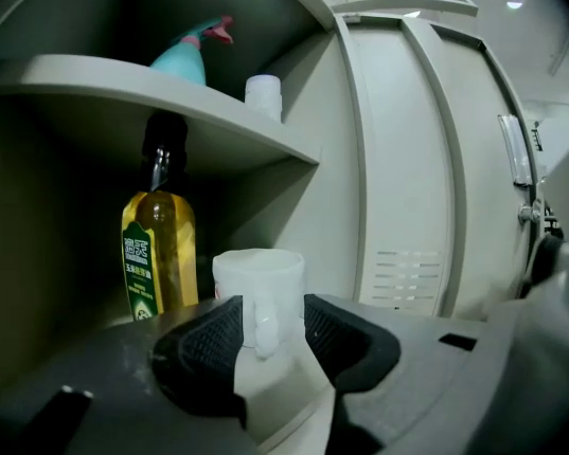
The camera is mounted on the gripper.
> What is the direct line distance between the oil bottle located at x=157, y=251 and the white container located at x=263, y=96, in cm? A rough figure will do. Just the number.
18
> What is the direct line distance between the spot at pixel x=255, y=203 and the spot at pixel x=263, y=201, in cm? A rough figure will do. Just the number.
2
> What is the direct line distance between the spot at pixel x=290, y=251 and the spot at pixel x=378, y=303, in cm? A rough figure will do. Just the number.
12
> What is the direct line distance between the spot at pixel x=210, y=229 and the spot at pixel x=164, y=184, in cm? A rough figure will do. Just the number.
31
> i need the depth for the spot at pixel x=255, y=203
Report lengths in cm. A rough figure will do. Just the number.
26
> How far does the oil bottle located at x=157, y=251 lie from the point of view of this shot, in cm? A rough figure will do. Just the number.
9
